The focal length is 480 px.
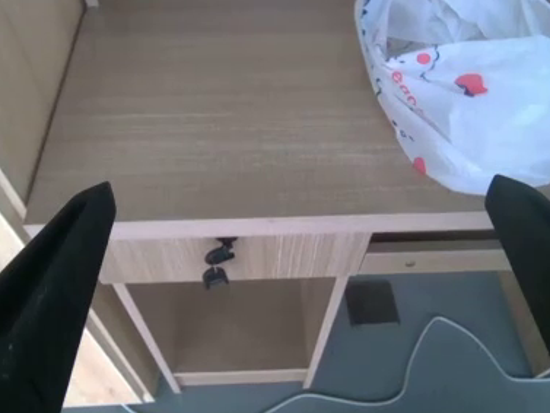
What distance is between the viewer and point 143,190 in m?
0.432

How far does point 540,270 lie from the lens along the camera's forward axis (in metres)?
0.108

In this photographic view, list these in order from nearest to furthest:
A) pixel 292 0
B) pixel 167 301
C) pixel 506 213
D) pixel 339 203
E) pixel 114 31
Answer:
pixel 506 213, pixel 339 203, pixel 114 31, pixel 292 0, pixel 167 301

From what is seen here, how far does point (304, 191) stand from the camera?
440mm

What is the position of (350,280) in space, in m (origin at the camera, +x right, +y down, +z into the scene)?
(0.185, 0.185, 1.173)

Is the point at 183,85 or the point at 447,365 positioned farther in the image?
the point at 447,365

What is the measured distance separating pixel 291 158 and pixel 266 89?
9.9 cm

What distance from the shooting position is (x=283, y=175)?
1.477 ft

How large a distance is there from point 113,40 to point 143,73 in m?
0.073

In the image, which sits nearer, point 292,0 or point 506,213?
point 506,213

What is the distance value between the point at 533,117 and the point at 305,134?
19.7 cm

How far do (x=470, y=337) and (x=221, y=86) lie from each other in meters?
0.882

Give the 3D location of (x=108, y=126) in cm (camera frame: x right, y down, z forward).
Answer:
(-16.5, -7.9, 47.6)

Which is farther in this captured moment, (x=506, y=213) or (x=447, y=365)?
(x=447, y=365)

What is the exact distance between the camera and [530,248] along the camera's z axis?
0.113 meters

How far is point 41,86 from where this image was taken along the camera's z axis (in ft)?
1.514

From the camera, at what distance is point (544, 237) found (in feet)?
0.353

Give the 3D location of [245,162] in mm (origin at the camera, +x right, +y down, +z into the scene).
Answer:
(-27, -40, 456)

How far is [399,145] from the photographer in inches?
18.91

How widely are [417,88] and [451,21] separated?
0.733ft

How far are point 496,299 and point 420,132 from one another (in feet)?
2.868

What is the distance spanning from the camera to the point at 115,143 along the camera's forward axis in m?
0.463

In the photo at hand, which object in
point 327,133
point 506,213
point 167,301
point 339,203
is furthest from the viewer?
point 167,301
